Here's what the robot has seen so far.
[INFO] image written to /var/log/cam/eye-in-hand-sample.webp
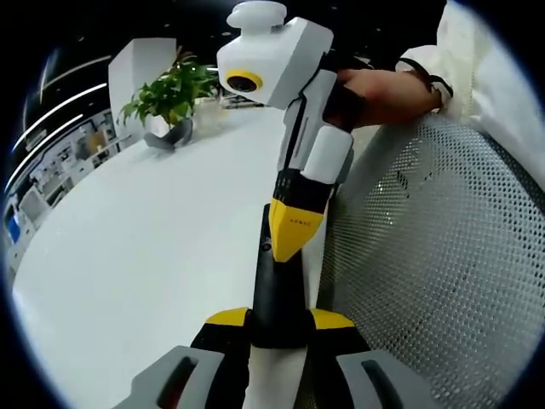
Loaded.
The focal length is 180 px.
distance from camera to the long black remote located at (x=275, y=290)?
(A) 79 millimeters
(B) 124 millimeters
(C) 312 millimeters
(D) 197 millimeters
(B)
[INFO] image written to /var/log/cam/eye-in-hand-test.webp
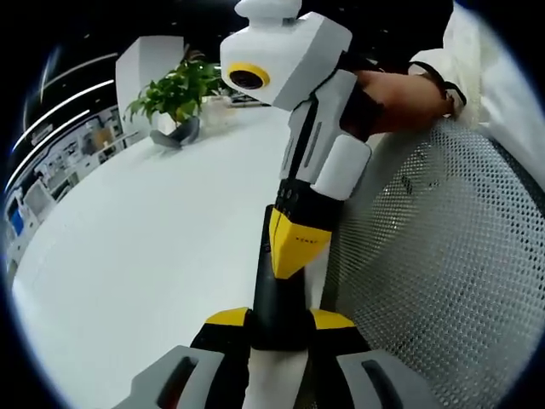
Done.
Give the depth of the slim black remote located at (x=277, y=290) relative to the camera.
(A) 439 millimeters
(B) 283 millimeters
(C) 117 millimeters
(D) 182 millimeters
(C)
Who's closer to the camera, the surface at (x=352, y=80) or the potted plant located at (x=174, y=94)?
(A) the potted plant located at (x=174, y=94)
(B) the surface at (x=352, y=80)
(B)
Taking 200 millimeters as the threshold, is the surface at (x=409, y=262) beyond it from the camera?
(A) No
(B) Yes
(A)
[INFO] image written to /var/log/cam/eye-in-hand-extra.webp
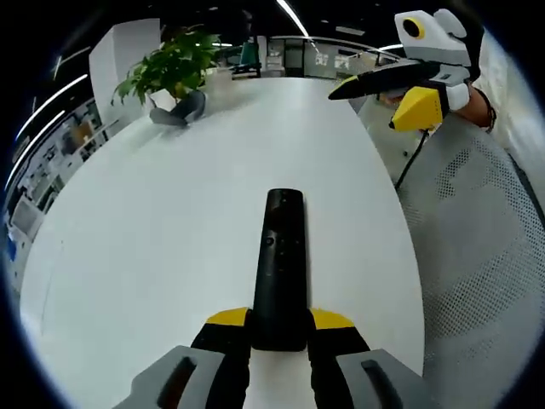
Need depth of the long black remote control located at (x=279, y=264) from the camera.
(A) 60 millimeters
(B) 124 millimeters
(B)
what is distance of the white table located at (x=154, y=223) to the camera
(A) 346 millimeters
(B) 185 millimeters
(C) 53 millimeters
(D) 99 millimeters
(B)
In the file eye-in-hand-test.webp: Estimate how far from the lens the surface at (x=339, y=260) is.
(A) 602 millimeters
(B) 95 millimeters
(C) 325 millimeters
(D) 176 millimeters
(D)
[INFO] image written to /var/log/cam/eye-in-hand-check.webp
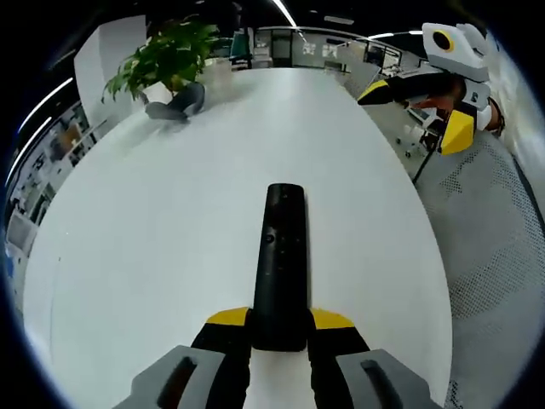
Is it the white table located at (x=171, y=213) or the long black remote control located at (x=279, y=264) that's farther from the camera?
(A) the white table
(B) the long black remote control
(A)
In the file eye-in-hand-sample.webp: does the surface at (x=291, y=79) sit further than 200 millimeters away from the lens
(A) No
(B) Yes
(A)
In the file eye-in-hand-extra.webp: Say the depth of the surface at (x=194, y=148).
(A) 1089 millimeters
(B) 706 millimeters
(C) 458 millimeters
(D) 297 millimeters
(D)
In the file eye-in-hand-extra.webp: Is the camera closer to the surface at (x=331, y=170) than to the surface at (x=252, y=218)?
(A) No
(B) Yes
(A)
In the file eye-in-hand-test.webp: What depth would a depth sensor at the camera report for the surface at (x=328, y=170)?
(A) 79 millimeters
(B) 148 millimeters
(A)
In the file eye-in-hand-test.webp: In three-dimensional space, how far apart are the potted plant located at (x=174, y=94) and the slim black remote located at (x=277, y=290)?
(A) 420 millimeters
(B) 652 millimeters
(B)
